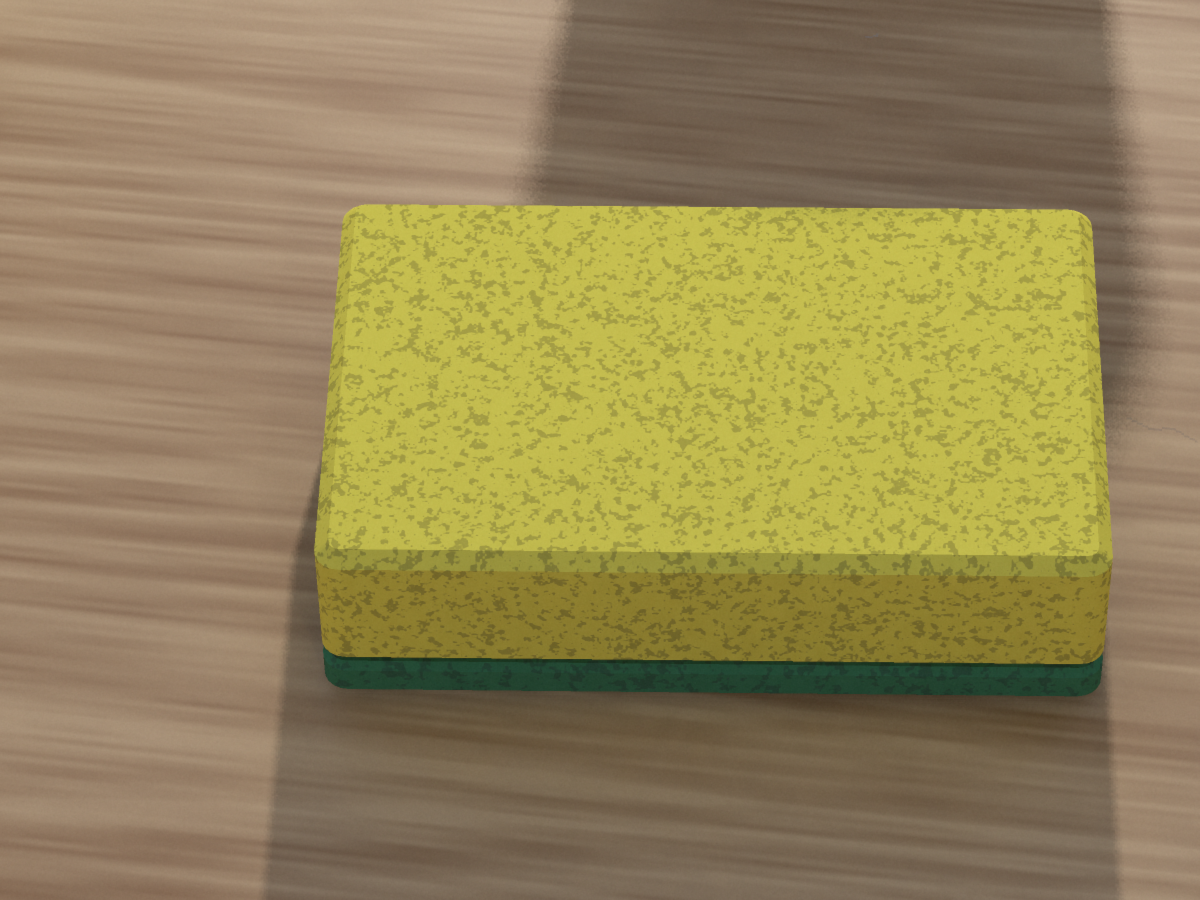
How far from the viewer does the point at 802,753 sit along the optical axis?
26.12 inches

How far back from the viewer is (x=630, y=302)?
2.241ft

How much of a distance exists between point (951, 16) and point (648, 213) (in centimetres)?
9.2

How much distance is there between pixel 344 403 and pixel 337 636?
3.3 centimetres

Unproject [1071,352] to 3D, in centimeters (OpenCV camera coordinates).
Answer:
(6.6, -1.4, 67.5)

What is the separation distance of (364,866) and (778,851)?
0.185 ft

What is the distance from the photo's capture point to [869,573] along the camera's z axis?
65.0 cm

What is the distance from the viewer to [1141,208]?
735mm

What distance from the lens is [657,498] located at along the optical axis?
658 mm

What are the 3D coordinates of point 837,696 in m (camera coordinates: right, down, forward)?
(0.033, 0.034, 0.670)

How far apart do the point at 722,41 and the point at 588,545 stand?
13.6cm

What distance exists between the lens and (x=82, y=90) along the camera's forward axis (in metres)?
0.756

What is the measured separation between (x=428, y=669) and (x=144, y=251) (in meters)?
0.099

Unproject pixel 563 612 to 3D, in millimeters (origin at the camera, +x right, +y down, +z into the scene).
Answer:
(-5, 22, 658)

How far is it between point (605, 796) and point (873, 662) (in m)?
0.042

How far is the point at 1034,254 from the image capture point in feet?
2.259

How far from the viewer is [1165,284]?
0.724 metres

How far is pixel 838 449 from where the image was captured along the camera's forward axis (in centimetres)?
66.3
